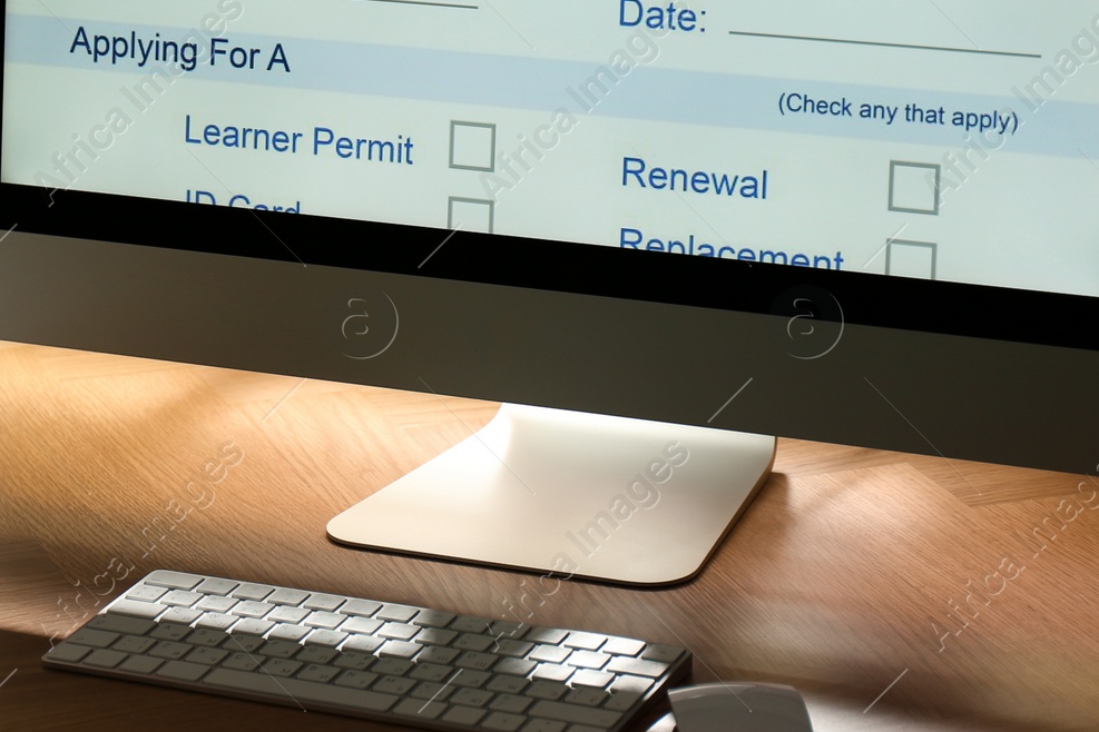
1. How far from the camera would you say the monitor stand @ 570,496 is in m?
Approx. 1.33 m.
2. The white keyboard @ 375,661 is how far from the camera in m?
Approx. 1.15 m.
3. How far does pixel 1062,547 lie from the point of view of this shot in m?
Approx. 1.31 m.
